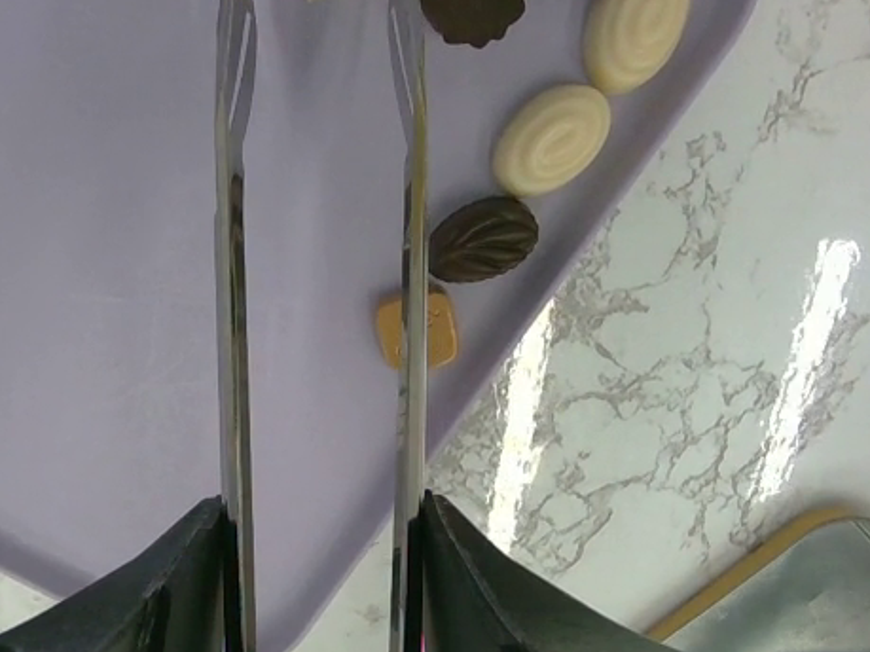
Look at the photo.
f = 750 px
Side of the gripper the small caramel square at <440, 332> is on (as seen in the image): right
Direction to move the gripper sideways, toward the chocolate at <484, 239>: right.
